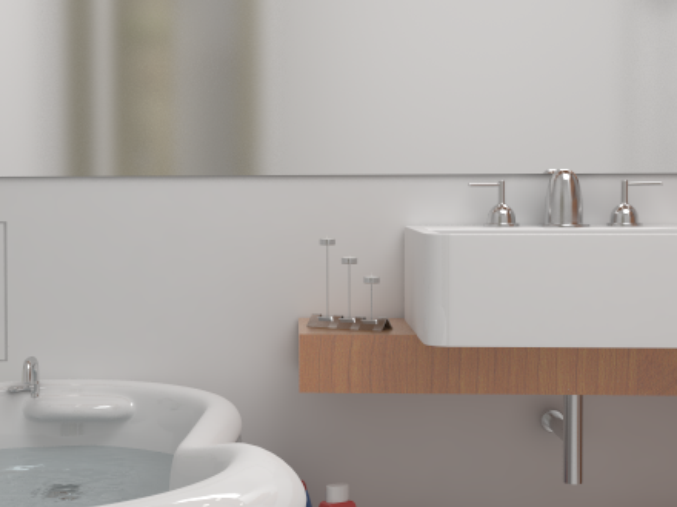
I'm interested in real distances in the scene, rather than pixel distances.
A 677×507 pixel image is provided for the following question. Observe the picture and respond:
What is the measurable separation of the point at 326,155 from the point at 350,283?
0.99ft

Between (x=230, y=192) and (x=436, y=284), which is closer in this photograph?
(x=436, y=284)

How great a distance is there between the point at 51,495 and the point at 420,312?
0.81m

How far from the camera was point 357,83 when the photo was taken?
3.18 m

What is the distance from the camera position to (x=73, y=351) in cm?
320

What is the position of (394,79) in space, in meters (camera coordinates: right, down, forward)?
(0.13, -0.40, 3.18)

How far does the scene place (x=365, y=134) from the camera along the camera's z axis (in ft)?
10.5

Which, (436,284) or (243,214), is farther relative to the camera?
(243,214)

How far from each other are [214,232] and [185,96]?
0.33 m

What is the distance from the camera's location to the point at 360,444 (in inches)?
127

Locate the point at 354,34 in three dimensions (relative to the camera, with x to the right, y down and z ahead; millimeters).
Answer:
(36, -507, 3175)

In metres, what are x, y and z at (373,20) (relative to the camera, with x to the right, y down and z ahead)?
(0.08, -0.54, 3.17)

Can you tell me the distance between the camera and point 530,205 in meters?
3.21

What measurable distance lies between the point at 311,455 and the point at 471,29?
106 centimetres

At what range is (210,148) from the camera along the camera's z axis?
3.18 meters

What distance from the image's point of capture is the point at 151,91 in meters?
3.16

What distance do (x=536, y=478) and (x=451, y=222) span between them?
63 cm

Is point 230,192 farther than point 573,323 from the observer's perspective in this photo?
Yes

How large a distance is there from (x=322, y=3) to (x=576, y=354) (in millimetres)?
986

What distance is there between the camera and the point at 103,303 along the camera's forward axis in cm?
319

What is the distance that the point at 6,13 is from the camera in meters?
3.14
